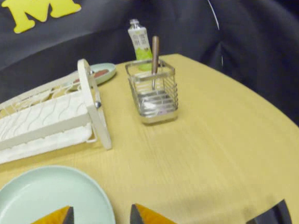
### Which has more distance from the camera: the round wooden table at (223, 159) or the spot at pixel (199, 42)?
The spot at pixel (199, 42).

### What is the range offset of the spot at pixel (120, 105) behind the spot at pixel (32, 196), in inches?
8.4 in.

### What's the camera depth reading for the spot at pixel (217, 99), in inches?
13.9 in.

### Depth estimate for the spot at pixel (233, 165), please. (Unit: inches)
7.7 in.

### Distance of the spot at pixel (125, 35) from the lens, in inches?
28.2 in.

### Roughly how far is the spot at pixel (2, 180) from the round wooden table at (223, 159) in the actual scene, in inches?
14.4 in.

